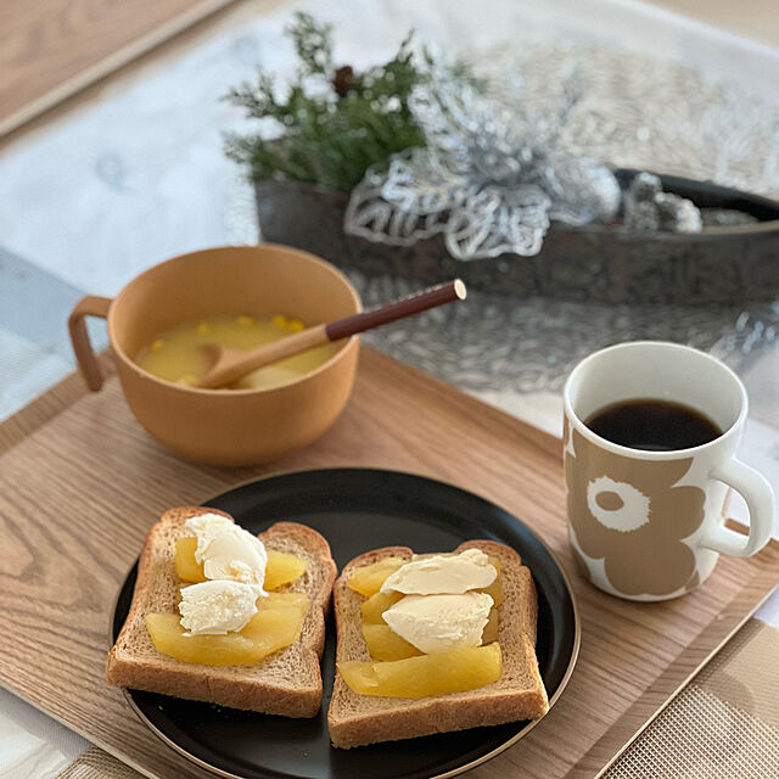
**The silver decorative ornament at 478,180 is how far from the camera in cm?**
approximately 97.1 cm

**Depth ordering question: the white mug at 651,487 in front of the beige soup bowl at 214,296 relative to the camera? Answer yes or no.**
yes

**Which is closer to where the photo was taken from, the toast slice at 225,682 or the wooden spoon at 318,335?**
the toast slice

**The beige soup bowl at 214,296 from the white mug at 651,487, distance in cm?**
approximately 29.7 cm

